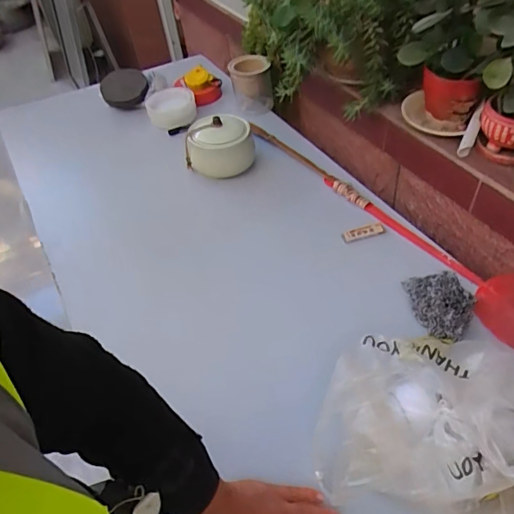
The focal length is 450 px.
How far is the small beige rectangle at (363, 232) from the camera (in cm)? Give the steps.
Edges: (342, 238), (383, 226)
Real size ≈ 7.9 cm
Size in the image = √((383 - 342)² + (238 - 226)²) = 43 px
Distance from the camera = focal length · real size / size in the image = 450 · 7.9 / 43 = 82.7 cm
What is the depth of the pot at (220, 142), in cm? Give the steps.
Edges: (185, 146), (255, 146)
Real size ≈ 14.9 cm
Size in the image = 255 - 185 = 70 px
Distance from the camera = focal length · real size / size in the image = 450 · 14.9 / 70 = 95.8 cm
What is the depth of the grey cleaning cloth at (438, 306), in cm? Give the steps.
Edges: (408, 299), (475, 299)
Real size ≈ 10.3 cm
Size in the image = 475 - 408 = 67 px
Distance from the camera = focal length · real size / size in the image = 450 · 10.3 / 67 = 69.2 cm
